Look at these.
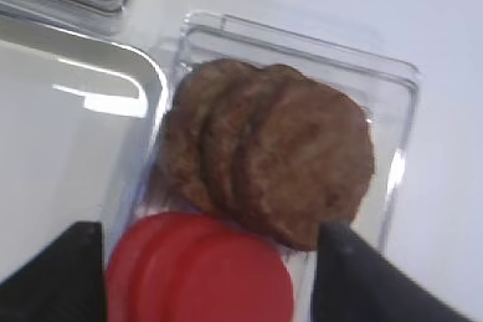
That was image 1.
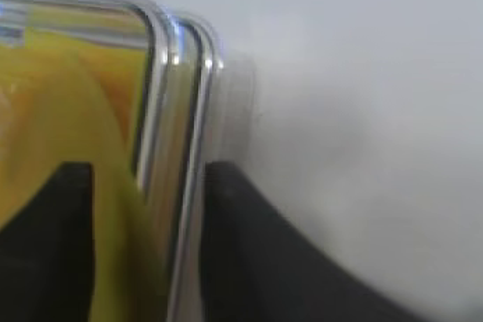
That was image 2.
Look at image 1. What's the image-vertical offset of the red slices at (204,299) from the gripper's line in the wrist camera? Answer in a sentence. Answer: Moving 12.0 cm down aligns it.
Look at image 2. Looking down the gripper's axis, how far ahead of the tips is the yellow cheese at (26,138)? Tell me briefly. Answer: Around 4.9 cm forward.
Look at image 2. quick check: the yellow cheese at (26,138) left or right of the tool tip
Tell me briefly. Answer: Left, as far as I can tell.
